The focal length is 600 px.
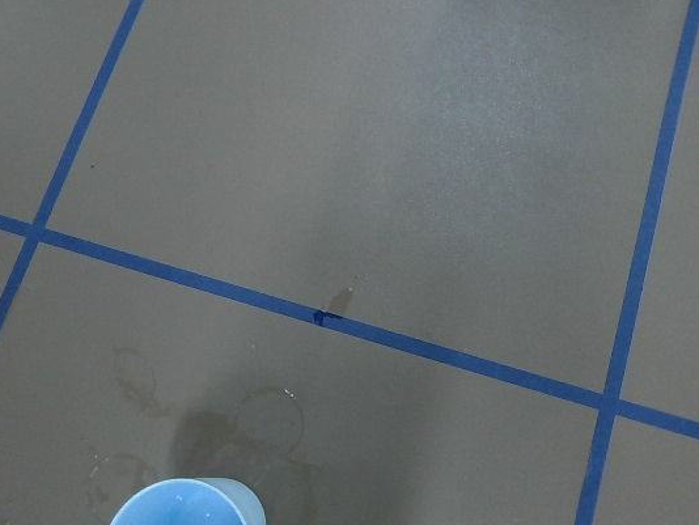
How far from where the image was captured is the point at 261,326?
39.8 centimetres

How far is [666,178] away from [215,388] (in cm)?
32.7

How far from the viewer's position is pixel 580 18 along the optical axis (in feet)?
1.386

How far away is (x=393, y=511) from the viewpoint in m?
0.371

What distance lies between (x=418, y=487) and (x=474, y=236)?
16.3 cm

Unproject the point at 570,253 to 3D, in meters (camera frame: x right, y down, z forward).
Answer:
(0.144, -0.006, 0.393)

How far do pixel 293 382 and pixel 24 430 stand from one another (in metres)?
0.180

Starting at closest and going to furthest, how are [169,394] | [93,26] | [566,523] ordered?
[566,523] < [169,394] < [93,26]

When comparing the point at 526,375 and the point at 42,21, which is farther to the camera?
the point at 42,21

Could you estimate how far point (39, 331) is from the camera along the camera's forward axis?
408 millimetres

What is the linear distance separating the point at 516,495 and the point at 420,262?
15.4 centimetres

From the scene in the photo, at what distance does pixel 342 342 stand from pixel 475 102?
18.9 cm

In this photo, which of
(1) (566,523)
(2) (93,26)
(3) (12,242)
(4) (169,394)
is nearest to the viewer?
(1) (566,523)

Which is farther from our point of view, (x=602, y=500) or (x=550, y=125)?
(x=550, y=125)

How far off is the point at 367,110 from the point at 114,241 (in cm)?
19.7

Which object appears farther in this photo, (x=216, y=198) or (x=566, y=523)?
(x=216, y=198)

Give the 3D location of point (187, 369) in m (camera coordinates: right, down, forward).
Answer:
(-0.106, 0.070, 0.396)

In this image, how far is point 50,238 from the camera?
42.0cm

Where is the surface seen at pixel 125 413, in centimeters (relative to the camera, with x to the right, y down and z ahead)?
(-14.6, 9.8, 39.4)

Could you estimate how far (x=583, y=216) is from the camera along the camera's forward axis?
39.7cm

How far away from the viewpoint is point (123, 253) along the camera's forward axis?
16.33 inches

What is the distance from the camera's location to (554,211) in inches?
15.70

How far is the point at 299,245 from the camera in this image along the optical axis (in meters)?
0.407
